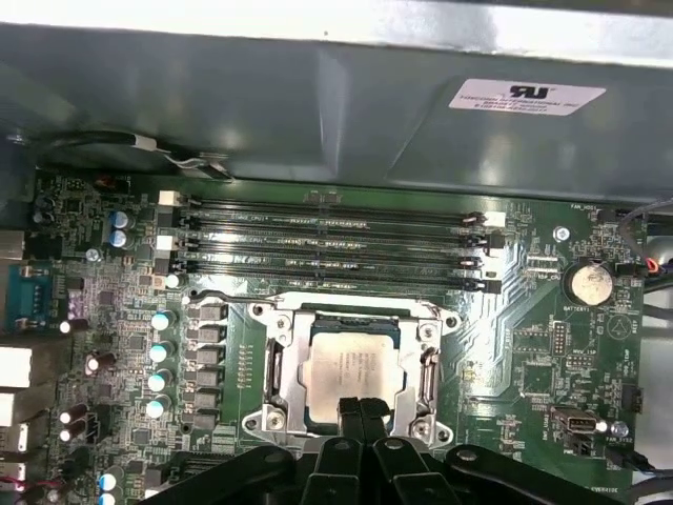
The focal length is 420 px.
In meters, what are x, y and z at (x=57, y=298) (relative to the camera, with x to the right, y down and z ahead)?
(-0.136, 0.020, 0.202)

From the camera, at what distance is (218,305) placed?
0.199 metres

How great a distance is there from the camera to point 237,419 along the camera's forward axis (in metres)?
0.203

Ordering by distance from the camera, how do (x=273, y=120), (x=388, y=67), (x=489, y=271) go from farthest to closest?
(x=489, y=271) > (x=273, y=120) > (x=388, y=67)

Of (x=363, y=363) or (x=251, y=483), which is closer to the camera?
(x=251, y=483)

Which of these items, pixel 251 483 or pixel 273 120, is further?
pixel 273 120

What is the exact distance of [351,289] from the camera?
203mm

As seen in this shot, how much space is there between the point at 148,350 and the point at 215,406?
43mm

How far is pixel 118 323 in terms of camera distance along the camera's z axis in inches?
7.98

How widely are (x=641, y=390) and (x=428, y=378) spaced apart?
0.106 m

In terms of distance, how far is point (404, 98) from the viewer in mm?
100

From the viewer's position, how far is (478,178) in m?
0.181

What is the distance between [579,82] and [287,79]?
2.47 inches

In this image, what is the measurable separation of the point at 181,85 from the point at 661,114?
11.7 centimetres

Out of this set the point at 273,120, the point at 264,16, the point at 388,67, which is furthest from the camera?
the point at 273,120

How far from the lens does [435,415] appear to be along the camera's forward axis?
199 millimetres

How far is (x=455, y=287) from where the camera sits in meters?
0.203

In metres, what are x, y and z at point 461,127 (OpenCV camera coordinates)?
(0.036, -0.037, 0.118)

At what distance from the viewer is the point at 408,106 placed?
0.105 m

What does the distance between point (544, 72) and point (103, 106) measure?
0.390ft

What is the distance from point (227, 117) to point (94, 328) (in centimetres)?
13.8

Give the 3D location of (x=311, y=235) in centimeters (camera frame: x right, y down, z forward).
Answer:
(-1.1, -1.1, 20.3)
